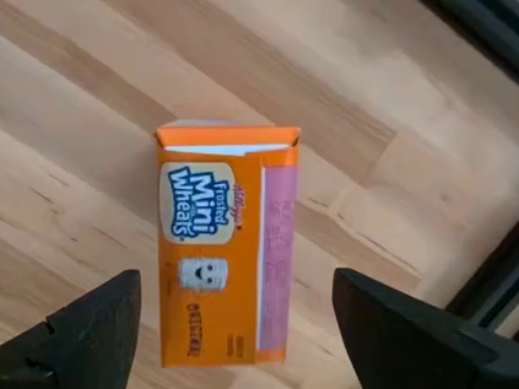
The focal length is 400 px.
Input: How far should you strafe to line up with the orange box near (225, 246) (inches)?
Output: 0.2 in left
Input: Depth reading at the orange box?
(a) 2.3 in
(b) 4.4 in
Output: (b) 4.4 in
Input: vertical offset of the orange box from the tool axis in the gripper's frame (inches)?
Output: 0.3 in up
